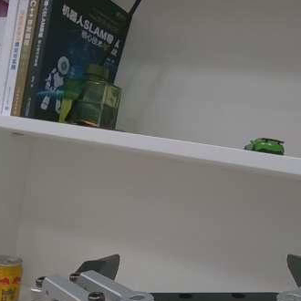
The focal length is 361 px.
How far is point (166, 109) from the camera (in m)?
0.70
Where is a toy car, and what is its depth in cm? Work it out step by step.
Location: (265, 146)
Edge pixels: (249, 142), (284, 148)
Span in pixels = √((284 − 249)² + (148 − 142)²) = 36 px
True span ≈ 4.7 cm
Distance = focal length × true span ÷ span in pixels = 361 × 4.7 ÷ 36 = 47.1 cm
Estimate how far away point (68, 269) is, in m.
0.76
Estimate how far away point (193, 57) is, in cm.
68.5
